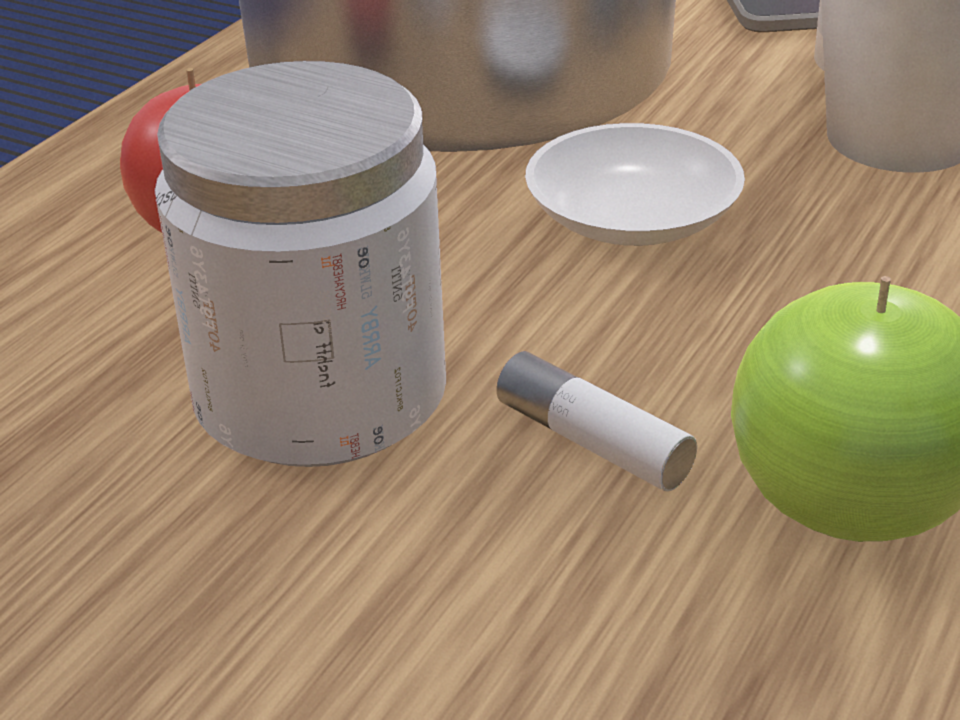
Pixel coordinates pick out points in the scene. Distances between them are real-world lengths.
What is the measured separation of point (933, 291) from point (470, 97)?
197 millimetres

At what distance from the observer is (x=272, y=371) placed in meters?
0.435

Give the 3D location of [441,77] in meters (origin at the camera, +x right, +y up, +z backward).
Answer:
(-0.015, 0.112, -0.603)

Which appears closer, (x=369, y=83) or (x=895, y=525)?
(x=895, y=525)

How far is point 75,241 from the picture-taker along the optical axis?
574 mm

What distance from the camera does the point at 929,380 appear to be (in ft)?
1.279

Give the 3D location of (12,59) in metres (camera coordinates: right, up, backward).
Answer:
(-0.689, 0.443, -2.239)

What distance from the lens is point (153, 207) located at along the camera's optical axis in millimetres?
543

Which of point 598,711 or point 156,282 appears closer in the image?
point 598,711

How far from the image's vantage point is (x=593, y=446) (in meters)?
0.456

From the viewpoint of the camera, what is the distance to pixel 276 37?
0.629m

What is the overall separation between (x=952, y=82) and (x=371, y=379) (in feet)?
0.881

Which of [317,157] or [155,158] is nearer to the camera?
[317,157]

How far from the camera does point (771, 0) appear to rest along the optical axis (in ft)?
2.358

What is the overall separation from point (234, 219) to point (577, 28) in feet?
0.784

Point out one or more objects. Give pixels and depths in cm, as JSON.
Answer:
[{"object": "bowl", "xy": [634, 182], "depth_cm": 59.1}]

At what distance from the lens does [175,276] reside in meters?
0.439

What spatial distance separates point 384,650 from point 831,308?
150mm
